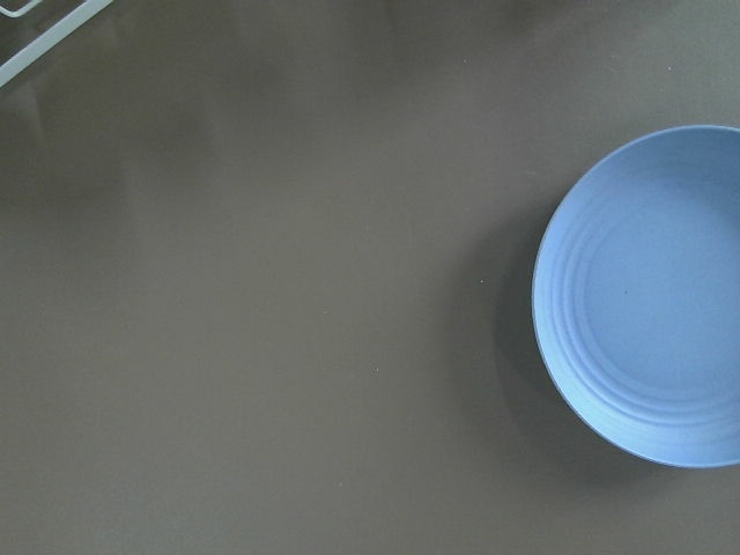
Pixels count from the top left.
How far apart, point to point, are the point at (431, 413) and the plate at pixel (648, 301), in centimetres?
17.2 centimetres
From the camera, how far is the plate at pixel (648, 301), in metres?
Maybe 0.379 metres.
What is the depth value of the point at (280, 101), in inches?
About 14.7 inches.
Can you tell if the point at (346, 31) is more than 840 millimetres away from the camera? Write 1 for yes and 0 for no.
0
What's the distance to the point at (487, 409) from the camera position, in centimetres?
Approximately 38.0 centimetres.
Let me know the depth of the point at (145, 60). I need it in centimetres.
37.3 centimetres from the camera.
